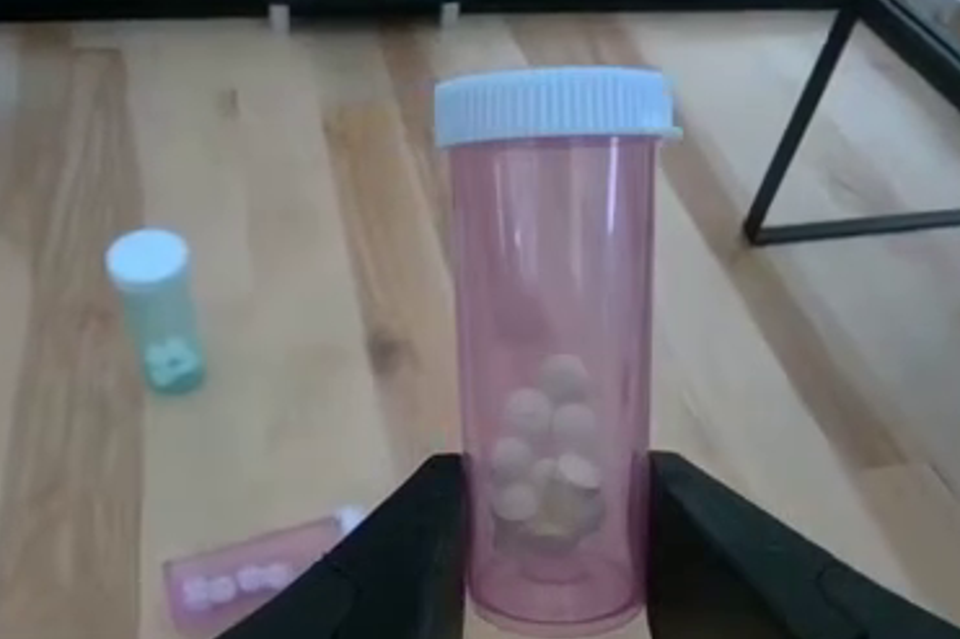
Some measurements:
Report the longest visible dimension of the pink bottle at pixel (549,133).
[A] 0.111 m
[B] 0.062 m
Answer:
[B]
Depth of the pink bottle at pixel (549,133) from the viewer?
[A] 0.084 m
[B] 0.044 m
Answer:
[A]
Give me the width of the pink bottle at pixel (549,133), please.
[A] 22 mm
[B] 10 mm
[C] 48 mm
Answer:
[A]
